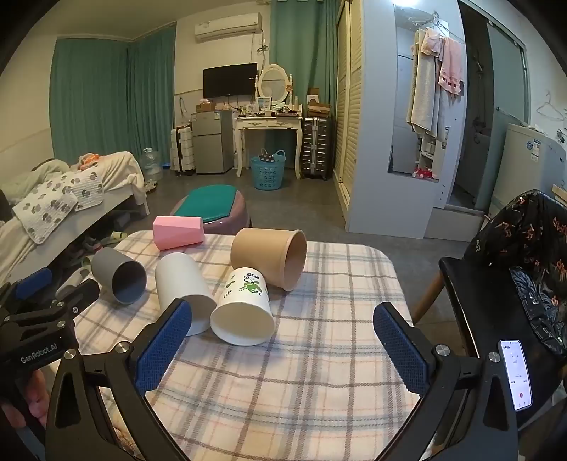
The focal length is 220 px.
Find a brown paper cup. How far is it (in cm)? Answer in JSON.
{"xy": [272, 251], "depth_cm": 27.3}
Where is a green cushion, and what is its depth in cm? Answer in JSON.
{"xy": [209, 202], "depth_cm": 69.6}
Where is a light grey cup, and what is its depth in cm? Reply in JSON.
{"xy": [121, 274], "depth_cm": 30.3}
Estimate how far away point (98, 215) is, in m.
1.067
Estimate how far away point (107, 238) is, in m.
1.239
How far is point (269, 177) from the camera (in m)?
2.014
